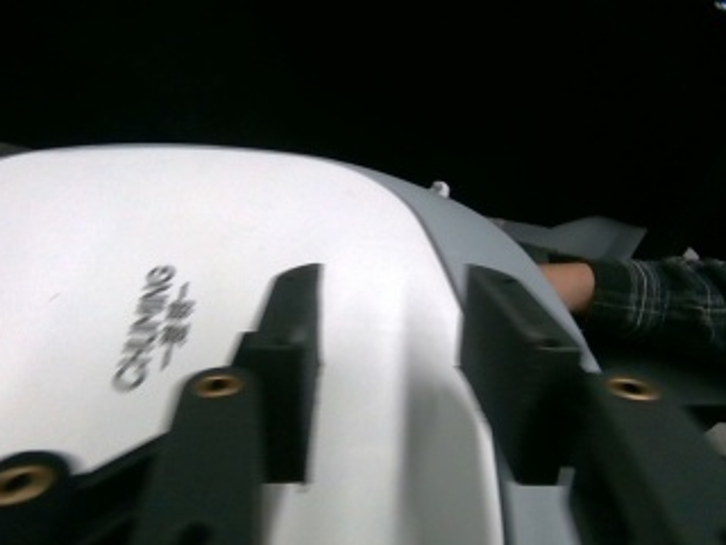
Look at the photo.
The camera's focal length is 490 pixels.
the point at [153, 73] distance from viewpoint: 1.242 m.
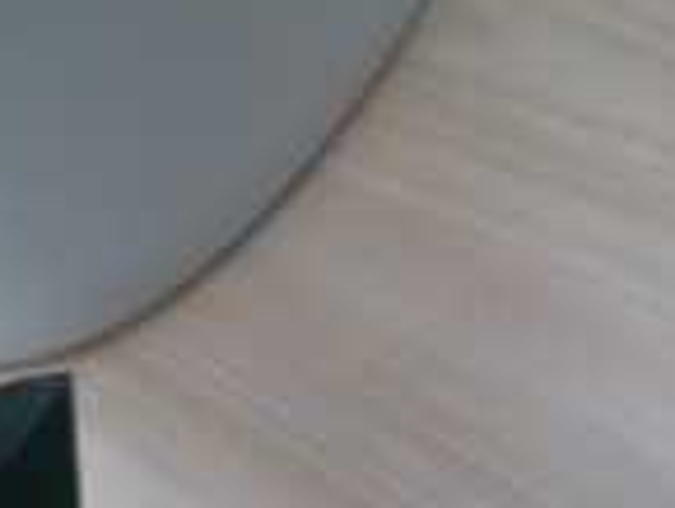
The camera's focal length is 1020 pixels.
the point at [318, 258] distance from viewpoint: 0.195 m.
